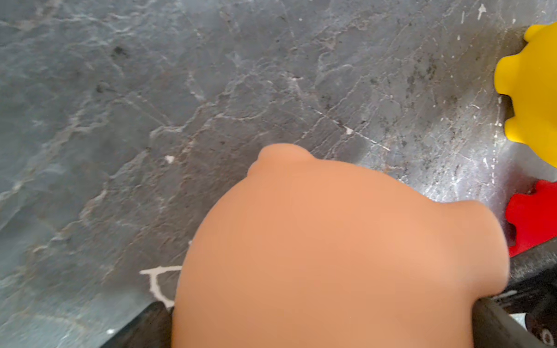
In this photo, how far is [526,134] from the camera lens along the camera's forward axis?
221mm

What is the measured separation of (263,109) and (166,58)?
0.146 ft

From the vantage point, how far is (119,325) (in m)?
0.143

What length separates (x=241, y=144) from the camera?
146 mm

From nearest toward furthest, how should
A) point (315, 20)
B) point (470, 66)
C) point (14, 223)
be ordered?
1. point (14, 223)
2. point (315, 20)
3. point (470, 66)

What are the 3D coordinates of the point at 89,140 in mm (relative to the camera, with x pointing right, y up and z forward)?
(-66, 12, 121)

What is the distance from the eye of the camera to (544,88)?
7.47 inches

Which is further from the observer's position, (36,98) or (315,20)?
(315,20)

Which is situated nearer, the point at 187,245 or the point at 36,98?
the point at 36,98

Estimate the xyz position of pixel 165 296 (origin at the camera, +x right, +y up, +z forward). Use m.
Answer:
(-0.048, -0.049, 0.149)

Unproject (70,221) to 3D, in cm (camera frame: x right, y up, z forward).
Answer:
(-7.4, -1.5, 12.6)

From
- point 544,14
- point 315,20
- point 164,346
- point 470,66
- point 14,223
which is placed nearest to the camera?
point 164,346

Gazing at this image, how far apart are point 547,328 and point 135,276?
16.9cm

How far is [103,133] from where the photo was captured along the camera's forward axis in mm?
123

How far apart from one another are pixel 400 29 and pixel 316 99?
0.068 m

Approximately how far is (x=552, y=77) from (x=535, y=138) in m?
0.048

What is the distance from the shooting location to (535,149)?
222 millimetres

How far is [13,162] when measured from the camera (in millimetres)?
115

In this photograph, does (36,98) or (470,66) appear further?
(470,66)

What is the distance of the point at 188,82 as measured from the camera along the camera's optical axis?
13.0cm

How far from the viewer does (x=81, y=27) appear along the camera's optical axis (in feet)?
0.366

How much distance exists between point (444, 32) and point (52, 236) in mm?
224

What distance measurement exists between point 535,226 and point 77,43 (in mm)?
333
